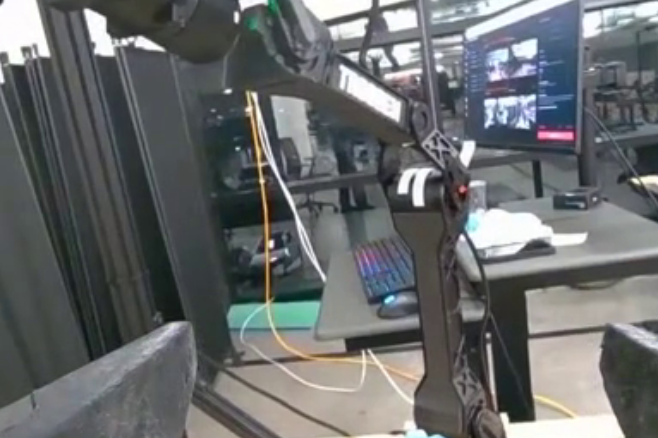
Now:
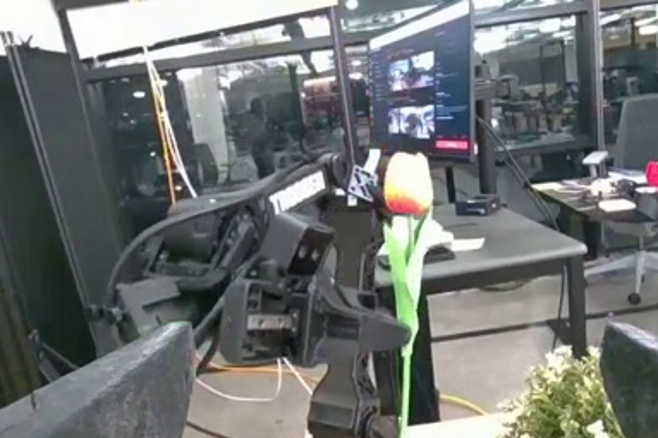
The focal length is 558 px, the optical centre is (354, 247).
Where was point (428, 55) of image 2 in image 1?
[531, 43]
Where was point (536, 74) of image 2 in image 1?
[633, 61]
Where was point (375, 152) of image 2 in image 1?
[469, 143]
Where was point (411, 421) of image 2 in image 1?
[511, 419]
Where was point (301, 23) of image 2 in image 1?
[385, 16]
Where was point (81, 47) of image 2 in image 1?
hidden
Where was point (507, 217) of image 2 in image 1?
[610, 211]
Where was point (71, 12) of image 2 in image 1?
hidden
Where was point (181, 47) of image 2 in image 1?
hidden
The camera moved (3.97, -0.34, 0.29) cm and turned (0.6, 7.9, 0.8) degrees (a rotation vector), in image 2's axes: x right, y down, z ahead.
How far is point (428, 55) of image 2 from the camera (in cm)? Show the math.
Same point in image 1: (531, 43)
Lens distortion: small
With the camera's turn undone = (531, 43) rotated by (-0.6, -7.9, -0.8) degrees = (446, 54)
Disparity in x = 446 - 428 = 18 px
Pixels from centre = 446 - 354 = 92 px
Depth = (focal length * move right - pixels from centre * move ahead) / disparity = (558 * 3.97 - 92 * 0.29) / 18 = (2215.26 - 26.68) / 18 = 2188.58 / 18 = 121.6 cm
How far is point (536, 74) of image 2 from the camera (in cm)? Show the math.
Same point in image 1: (633, 61)
Lens distortion: small
With the camera's turn undone = (633, 61) rotated by (-0.6, -7.9, -0.8) degrees = (539, 74)
Disparity in x = 539 - 536 = 3 px, too small to triangulate
Estimated depth ~ 341.6 cm
